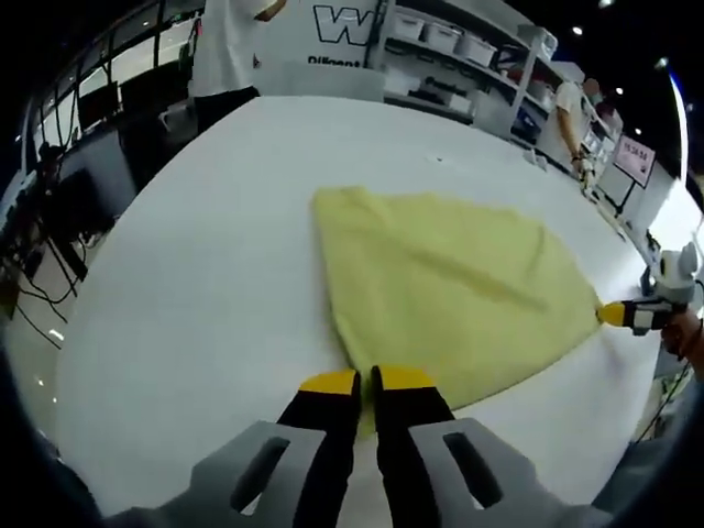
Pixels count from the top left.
* **range to the white table at pixel x=197, y=287:** 15 cm.
* **closer one (the spot at pixel x=507, y=143, the spot at pixel x=210, y=284):** The spot at pixel x=210, y=284.
* **depth at the pale yellow garment at pixel x=452, y=287:** 17 cm.
* **far object the spot at pixel x=202, y=276 vs the spot at pixel x=386, y=149:** The spot at pixel x=386, y=149.
